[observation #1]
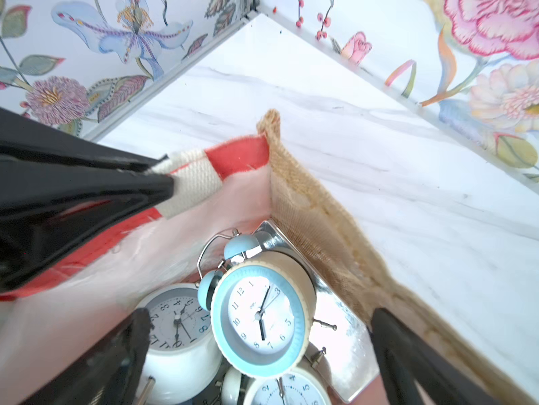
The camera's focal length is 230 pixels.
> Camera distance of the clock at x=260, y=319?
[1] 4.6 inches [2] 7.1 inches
2
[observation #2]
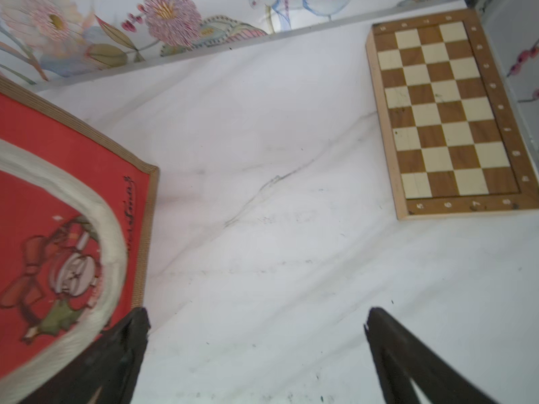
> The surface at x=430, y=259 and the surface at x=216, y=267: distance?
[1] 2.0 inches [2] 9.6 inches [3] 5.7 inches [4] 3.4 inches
2
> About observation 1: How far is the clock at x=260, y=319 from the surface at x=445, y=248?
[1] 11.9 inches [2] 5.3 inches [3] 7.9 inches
1
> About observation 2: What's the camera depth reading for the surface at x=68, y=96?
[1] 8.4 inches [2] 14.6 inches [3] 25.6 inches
2
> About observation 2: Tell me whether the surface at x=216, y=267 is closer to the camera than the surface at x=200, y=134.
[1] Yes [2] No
1
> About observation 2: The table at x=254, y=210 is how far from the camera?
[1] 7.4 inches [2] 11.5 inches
2
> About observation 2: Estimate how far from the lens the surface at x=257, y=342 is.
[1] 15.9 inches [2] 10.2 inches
2
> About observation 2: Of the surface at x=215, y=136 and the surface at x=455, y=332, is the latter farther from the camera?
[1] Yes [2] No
2
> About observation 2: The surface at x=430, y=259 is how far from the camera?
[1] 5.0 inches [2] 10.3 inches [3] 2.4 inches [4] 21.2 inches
2
